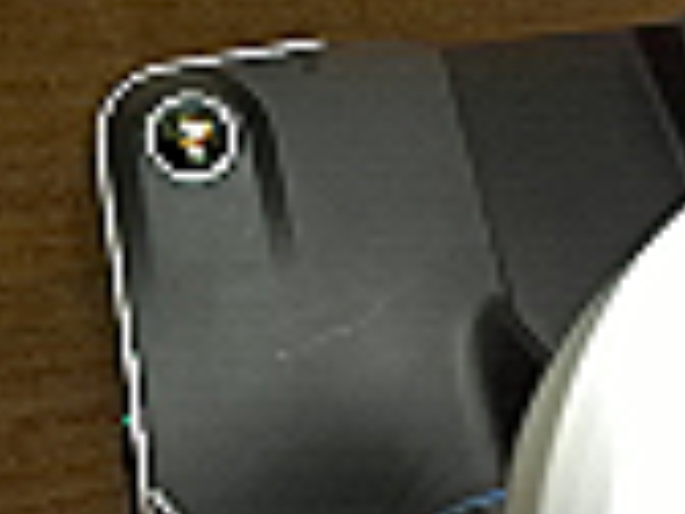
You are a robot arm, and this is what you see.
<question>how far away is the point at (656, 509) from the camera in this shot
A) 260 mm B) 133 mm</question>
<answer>B</answer>
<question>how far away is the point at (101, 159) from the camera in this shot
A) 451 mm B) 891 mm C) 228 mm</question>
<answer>A</answer>
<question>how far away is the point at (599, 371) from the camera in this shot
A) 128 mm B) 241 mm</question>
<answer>A</answer>
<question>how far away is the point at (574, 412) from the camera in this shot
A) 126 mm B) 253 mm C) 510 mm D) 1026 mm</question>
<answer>A</answer>
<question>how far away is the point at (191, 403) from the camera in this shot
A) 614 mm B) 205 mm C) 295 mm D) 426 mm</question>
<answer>D</answer>
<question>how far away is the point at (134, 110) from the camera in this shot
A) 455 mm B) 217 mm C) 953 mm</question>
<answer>A</answer>
